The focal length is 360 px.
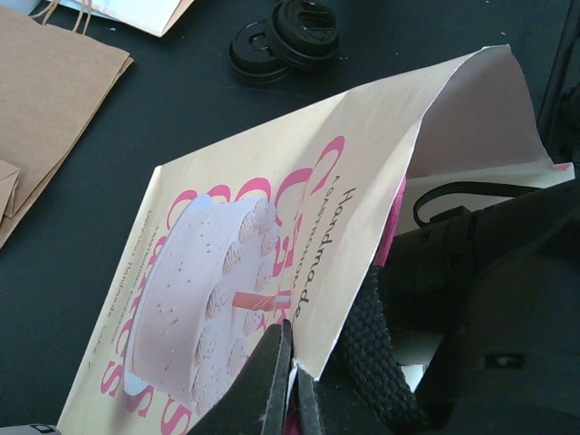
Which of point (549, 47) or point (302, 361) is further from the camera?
point (549, 47)

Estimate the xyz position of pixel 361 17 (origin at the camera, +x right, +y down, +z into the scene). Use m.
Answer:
(0.090, -0.260, 0.454)

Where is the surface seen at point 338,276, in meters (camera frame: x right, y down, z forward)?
(0.011, 0.014, 0.084)

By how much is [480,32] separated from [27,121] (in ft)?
1.86

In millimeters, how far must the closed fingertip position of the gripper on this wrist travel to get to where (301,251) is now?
27

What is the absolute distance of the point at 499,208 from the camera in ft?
0.39

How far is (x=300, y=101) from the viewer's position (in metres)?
0.42

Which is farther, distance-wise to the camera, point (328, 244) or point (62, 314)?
point (62, 314)

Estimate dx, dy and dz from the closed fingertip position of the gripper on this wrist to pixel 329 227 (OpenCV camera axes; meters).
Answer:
(0.010, -0.031, 0.003)

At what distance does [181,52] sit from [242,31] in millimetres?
96

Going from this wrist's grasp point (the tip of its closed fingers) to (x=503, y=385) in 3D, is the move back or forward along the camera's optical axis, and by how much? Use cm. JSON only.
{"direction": "back", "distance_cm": 4.1}

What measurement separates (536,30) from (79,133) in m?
0.56

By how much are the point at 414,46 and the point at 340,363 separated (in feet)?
1.49

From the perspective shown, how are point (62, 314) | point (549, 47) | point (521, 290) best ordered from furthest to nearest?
point (549, 47), point (62, 314), point (521, 290)

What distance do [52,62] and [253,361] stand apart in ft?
1.77

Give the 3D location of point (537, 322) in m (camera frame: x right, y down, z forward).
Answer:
(0.043, 0.018, 0.062)

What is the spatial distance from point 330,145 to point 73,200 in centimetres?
37.8

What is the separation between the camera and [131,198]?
397mm

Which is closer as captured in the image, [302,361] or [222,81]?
[302,361]

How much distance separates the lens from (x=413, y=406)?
0.06m

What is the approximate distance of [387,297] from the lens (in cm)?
14.0

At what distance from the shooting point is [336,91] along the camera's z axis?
1.370 ft

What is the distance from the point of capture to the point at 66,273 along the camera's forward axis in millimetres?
374

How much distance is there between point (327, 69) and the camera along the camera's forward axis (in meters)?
0.43

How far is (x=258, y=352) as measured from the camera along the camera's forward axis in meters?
0.07

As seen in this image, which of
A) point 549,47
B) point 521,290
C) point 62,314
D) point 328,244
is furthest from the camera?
point 549,47

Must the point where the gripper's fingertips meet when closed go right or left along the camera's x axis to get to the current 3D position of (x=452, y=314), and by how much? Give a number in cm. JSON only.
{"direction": "right", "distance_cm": 5.4}
